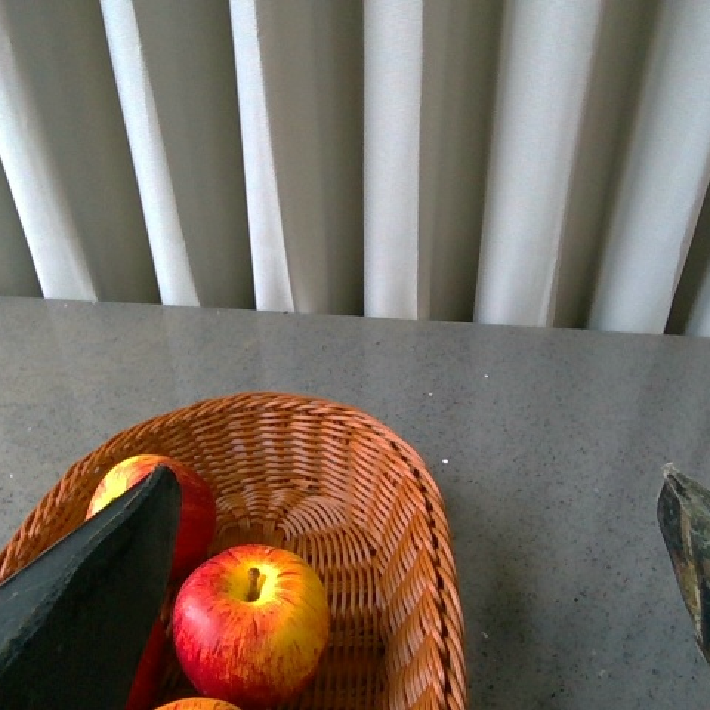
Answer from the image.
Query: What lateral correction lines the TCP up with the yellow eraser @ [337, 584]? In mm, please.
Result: I'd need a view that shows the yellow eraser, and this one doesn't.
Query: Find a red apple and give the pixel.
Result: [250, 621]
